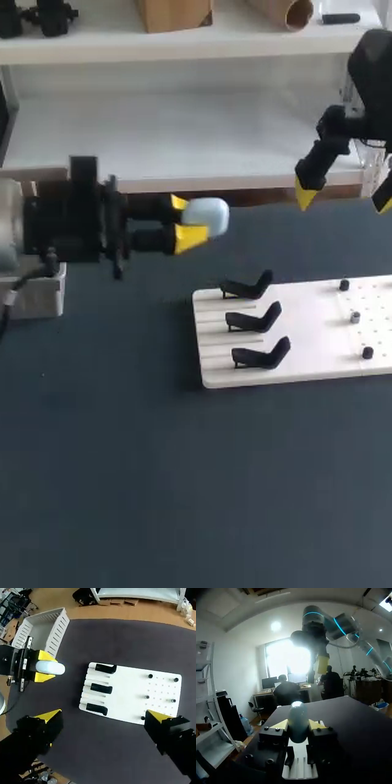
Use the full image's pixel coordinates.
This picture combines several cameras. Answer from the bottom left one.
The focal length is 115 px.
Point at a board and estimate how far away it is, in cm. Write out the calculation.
Position in the image: (130, 698)
Edge pixels: (126, 721), (134, 668)
Apparent size = √((134 - 126)² + (721 - 668)²) = 54 px
Physical size ≈ 15.7 cm
Distance = focal length × physical size / apparent size = 115 × 15.7 / 54 = 33.4 cm
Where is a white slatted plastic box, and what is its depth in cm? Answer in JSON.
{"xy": [40, 633], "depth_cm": 52.0}
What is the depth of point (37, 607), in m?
2.029
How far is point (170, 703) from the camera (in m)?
0.281
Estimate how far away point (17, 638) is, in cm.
48.7
